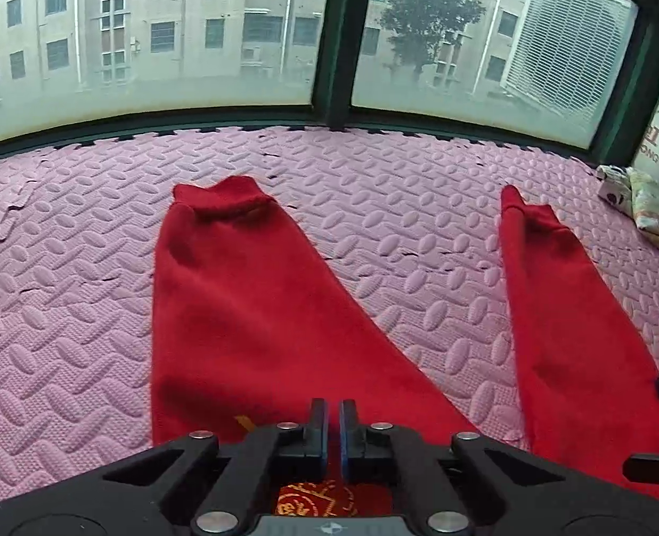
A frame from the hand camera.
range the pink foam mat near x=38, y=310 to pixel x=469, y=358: 30 centimeters.
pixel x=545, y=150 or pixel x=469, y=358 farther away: Pixel x=545, y=150.
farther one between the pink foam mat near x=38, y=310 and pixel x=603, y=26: Pixel x=603, y=26.
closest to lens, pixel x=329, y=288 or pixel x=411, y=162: Pixel x=329, y=288.
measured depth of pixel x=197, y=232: 27 centimeters.
